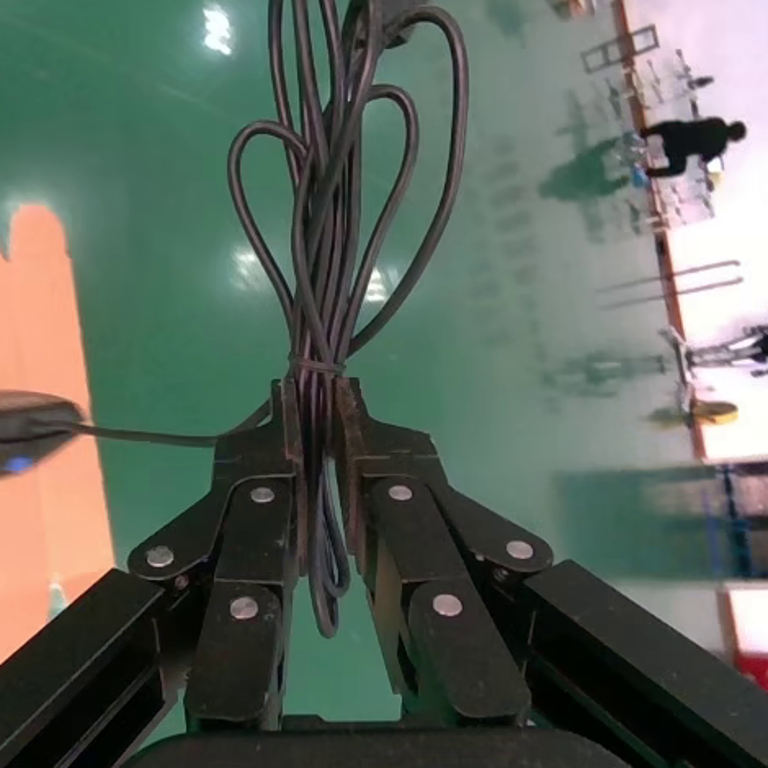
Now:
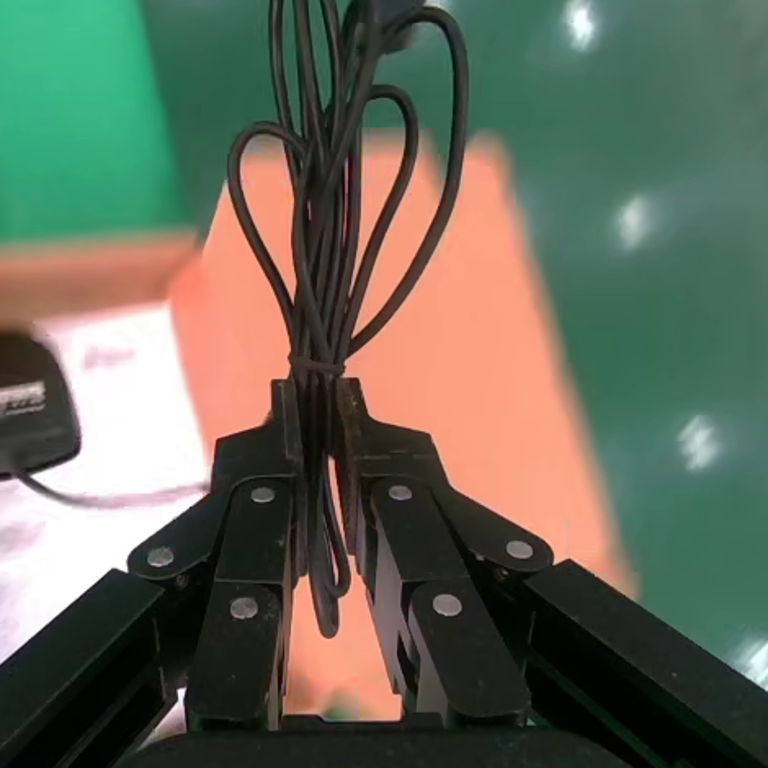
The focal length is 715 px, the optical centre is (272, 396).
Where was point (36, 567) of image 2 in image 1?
out of view
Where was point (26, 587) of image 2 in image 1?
out of view
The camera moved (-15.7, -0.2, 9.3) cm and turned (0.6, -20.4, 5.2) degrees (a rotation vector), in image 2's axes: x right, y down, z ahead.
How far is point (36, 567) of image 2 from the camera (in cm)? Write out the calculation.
In image 1: out of view, so can't triangulate
Depth: about 37.0 cm
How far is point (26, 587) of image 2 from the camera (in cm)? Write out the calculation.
In image 1: out of view, so can't triangulate
Depth: about 36.4 cm
